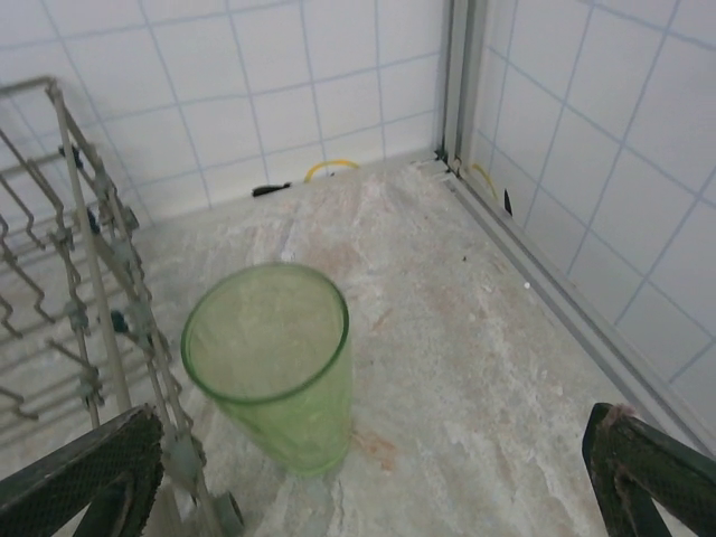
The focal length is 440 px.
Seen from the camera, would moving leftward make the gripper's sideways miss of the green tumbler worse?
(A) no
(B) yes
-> (A) no
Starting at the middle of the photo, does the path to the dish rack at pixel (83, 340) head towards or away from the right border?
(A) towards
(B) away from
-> (B) away from
